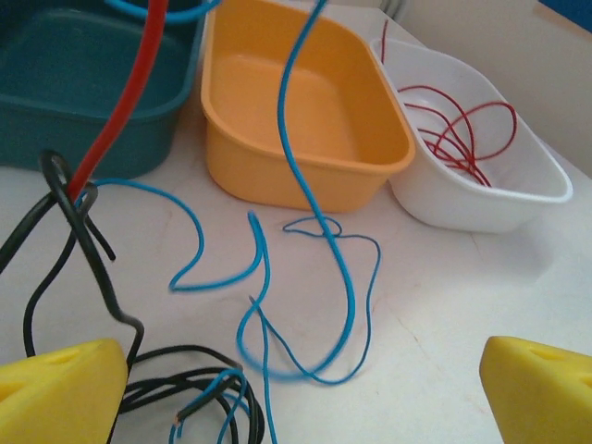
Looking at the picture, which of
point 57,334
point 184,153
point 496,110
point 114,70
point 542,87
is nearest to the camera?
point 57,334

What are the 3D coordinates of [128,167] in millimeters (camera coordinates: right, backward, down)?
(-111, -240, -35)

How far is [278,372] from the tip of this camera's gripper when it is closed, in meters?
0.123

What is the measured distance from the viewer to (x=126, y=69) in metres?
0.332

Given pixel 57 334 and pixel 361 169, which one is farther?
pixel 361 169

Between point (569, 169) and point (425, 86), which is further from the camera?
point (569, 169)

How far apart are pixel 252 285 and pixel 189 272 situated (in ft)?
0.132

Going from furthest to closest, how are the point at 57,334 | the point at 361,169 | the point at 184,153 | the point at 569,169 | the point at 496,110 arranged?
the point at 569,169
the point at 496,110
the point at 184,153
the point at 361,169
the point at 57,334

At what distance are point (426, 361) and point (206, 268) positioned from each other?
156mm

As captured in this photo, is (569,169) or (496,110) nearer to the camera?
(496,110)

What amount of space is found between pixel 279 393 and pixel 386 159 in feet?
0.649

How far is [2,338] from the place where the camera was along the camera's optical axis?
17.4 cm

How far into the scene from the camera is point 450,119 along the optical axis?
0.463 metres

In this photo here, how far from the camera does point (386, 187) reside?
341 millimetres

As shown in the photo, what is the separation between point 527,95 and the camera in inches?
23.35

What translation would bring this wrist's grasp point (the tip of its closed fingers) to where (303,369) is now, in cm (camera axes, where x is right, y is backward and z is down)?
(0.3, -11.5, 5.0)

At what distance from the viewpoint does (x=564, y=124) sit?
565 millimetres

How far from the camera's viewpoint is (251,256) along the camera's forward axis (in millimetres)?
248

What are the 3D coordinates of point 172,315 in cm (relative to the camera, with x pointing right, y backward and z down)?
(-7.1, -20.7, 5.4)

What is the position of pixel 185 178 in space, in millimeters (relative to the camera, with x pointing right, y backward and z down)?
(-84, -274, -33)

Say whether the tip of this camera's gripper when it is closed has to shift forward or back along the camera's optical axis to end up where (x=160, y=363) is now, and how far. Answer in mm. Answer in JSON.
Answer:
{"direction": "forward", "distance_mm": 95}

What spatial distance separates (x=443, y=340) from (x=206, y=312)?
0.536 ft

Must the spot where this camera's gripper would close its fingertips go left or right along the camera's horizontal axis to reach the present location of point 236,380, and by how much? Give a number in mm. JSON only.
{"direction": "left", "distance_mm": 32}

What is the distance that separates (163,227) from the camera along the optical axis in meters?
0.242

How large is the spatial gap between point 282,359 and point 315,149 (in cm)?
20.0

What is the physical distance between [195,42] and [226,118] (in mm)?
70

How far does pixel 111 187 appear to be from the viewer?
0.816 feet
